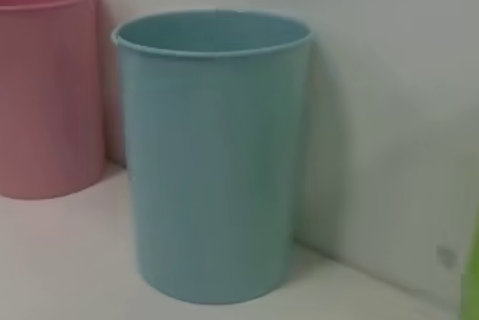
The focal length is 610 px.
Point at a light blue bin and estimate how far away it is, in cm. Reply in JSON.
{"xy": [213, 127], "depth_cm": 45.1}
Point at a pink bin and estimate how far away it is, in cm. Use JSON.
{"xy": [31, 74], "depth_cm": 64.6}
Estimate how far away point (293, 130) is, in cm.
48.3
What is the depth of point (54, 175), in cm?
70.8
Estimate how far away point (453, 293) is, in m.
0.508
